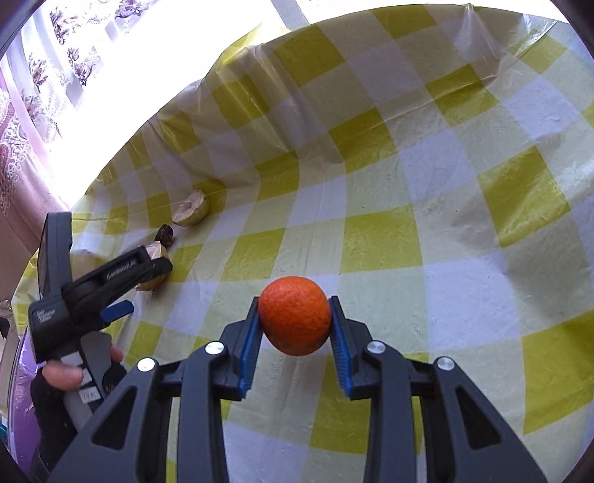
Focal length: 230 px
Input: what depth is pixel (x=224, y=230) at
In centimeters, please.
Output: Roughly 27 cm from the viewpoint.
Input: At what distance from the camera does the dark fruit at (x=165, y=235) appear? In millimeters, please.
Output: 299 mm, roughly.
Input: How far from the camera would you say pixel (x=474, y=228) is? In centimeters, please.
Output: Its depth is about 12 cm.
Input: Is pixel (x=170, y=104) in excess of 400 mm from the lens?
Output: nope
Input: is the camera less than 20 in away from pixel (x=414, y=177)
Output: yep
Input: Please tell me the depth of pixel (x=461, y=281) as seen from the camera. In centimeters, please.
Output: That's 11 cm.
